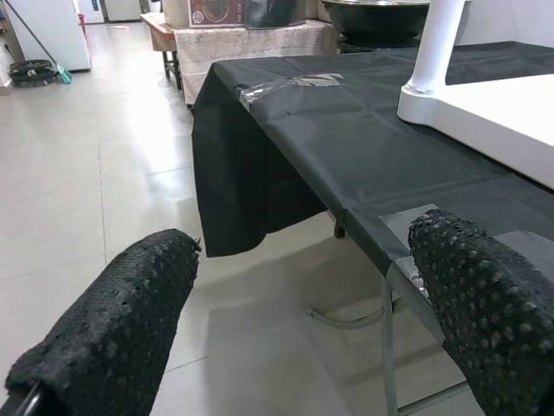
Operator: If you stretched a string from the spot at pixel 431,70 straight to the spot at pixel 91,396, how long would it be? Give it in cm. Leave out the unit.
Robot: 49.1
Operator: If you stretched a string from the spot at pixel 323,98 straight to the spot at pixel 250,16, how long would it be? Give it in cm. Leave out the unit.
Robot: 82.9
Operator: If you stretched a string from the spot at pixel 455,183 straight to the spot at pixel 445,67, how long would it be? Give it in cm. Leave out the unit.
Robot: 19.0
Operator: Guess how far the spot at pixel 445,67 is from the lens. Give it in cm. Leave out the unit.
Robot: 44.9
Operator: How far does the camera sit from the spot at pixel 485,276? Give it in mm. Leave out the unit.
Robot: 70
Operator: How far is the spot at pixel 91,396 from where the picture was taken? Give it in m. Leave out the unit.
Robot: 0.058
